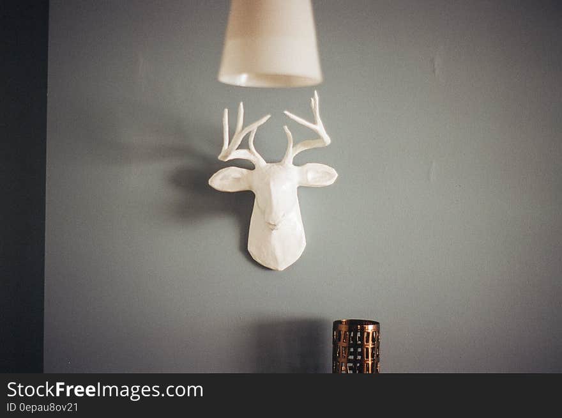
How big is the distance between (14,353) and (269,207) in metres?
1.28

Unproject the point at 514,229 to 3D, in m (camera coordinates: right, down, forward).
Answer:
(1.04, 0.09, 2.96)

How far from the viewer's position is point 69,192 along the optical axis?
3008 millimetres

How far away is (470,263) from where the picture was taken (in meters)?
2.96

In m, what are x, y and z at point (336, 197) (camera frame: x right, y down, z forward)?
(0.25, -0.05, 2.96)

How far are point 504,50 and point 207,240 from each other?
62.0 inches

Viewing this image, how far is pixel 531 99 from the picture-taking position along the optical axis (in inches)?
117

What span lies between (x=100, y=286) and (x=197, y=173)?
0.67 metres

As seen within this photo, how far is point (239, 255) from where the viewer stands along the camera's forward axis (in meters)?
2.96

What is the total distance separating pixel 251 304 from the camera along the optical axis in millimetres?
2957

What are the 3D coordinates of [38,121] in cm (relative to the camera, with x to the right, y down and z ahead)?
(-109, -39, 300)

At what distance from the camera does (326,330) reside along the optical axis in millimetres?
2943

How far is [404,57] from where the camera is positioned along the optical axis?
9.78 ft

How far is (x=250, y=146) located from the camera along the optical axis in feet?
9.18

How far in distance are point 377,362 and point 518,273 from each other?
779mm

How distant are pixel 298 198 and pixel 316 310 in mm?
503

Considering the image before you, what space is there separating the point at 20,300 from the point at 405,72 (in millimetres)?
1964

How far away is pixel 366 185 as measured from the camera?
296cm
